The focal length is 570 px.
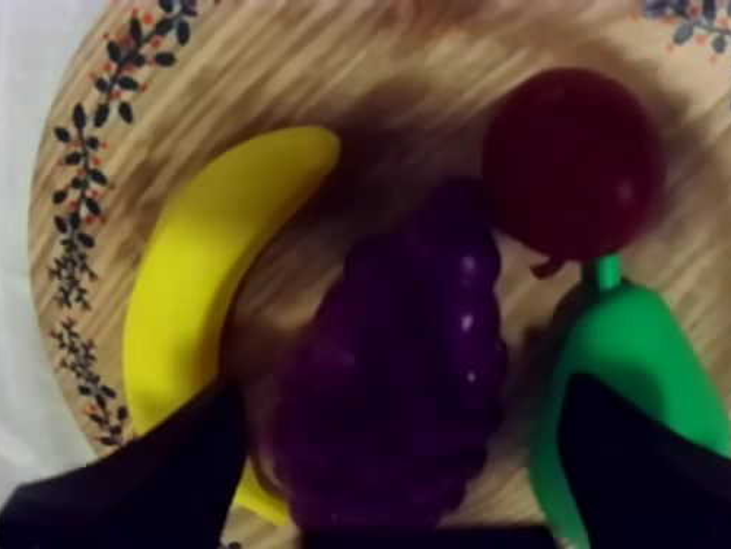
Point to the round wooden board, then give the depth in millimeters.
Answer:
[381,88], 169 millimeters

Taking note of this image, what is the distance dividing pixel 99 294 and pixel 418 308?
132mm

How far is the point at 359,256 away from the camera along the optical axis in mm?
159

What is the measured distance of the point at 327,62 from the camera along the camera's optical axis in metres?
0.167

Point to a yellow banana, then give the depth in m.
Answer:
(197, 279), 0.163 m

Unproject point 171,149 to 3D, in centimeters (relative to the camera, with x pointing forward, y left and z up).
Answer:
(18.3, 6.7, 4.3)

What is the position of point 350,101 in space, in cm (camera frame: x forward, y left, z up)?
(17.2, 0.5, 5.4)

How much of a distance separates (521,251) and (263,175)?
3.32 inches

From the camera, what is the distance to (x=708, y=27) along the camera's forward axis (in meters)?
0.135

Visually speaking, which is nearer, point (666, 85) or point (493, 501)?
point (666, 85)

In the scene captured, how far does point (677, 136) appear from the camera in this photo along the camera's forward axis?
0.501ft

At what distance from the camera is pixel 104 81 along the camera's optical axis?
175mm

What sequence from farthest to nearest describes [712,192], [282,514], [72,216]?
[282,514] > [72,216] > [712,192]

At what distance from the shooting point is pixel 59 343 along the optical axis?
216mm

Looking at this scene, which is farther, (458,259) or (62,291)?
(62,291)

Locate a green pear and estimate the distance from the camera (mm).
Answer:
(631,365), 136 mm

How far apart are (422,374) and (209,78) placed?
0.378ft

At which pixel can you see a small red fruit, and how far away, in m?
(572, 162), 0.123 m

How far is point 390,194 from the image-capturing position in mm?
181

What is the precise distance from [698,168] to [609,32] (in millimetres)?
51

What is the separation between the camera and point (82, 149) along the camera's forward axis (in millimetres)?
185
